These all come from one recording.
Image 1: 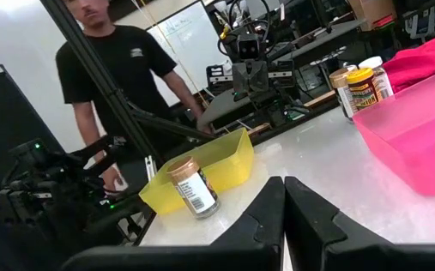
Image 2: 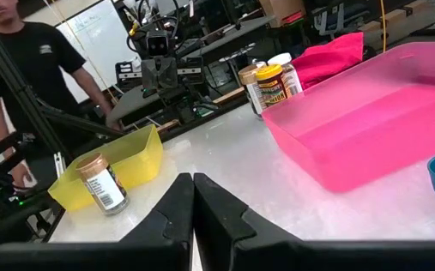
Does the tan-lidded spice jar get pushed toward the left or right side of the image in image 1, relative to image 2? Right
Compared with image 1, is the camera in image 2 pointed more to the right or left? Right
